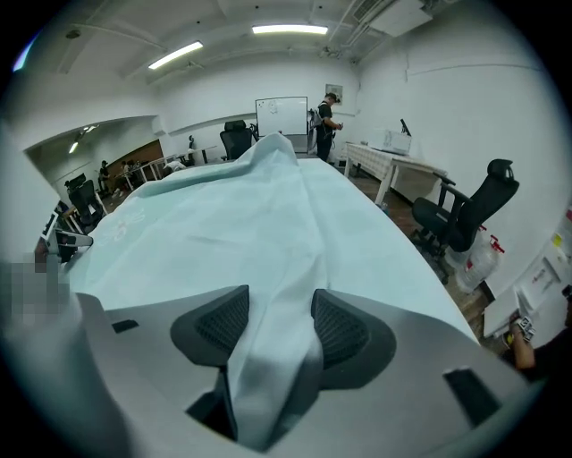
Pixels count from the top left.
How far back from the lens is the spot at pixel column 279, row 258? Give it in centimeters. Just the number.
14.5

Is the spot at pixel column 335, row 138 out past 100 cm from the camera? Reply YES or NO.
YES

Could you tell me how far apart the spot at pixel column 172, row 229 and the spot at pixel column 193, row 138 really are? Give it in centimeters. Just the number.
480.8

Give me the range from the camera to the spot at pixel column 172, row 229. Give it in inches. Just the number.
7.8

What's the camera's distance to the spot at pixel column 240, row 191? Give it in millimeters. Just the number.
294

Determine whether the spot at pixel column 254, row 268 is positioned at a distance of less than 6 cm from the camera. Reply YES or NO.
NO

